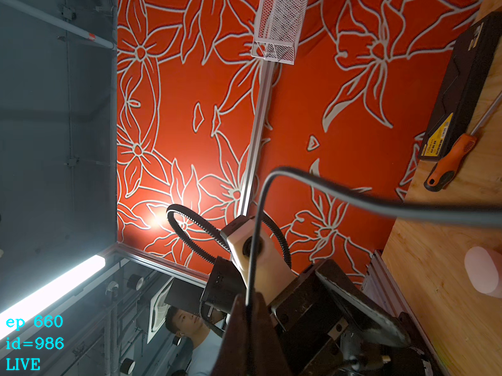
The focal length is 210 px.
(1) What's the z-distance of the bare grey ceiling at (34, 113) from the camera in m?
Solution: Roughly 2.063 m.
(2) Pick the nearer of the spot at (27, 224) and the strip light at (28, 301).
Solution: The nearer one is the strip light at (28, 301).
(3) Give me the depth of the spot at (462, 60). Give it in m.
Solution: 0.409 m from the camera.
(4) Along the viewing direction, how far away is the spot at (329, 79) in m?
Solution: The depth is 0.571 m.
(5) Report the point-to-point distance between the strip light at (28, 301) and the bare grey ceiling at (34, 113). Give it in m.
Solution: They're about 2.335 m apart.
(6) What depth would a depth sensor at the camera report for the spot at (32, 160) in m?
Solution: The camera is 2.134 m from the spot at (32, 160).
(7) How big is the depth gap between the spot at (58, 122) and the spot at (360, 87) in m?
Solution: The spot at (58, 122) is 1.733 m farther back.
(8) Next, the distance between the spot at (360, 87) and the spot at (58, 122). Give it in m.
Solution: The distance is about 2.965 m.
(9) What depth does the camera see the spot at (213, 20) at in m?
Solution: 0.599 m or so.
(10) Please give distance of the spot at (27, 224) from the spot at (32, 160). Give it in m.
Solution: Somewhere around 0.620 m.
